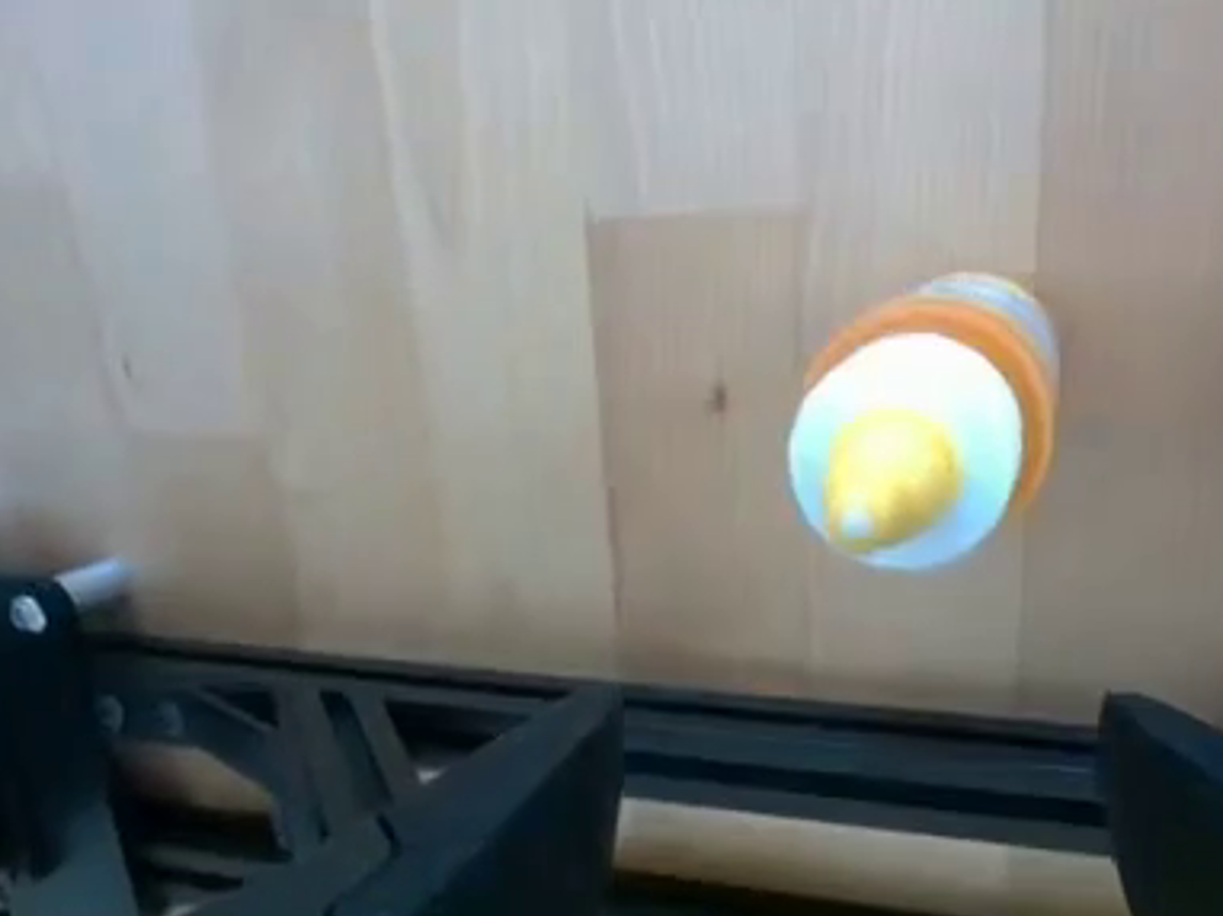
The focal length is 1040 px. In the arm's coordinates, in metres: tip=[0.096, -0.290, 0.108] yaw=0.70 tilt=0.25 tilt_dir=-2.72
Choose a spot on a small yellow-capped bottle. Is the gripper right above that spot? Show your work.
Small yellow-capped bottle: at (910, 466)
Going straight down, the gripper lands at: (943, 492)
Error right in the image ≈ 0.003 m
Error up in the image ≈ 0.026 m
Image right, in the arm's axes = (cos(yaw), sin(yaw)) = (cos(0.70), sin(0.70)) = (0.765, 0.644)
Image up, in the arm's axes = (-sin(yaw), cos(yaw)) = (-0.644, 0.765)
Move = error right * image right + error up * image up = 0.003 * (0.765, 0.644) + 0.026 * (-0.644, 0.765) = (-0.014, 0.022) m
Target = tip + move = (0.096, -0.290) + (-0.014, 0.022) = (0.082, -0.268) m
Distance to move = sqrt((-0.014)^2 + 0.022^2) = 0.026 m
Lined up (within 0.02 m)? 0.026 >= 0.02, so no
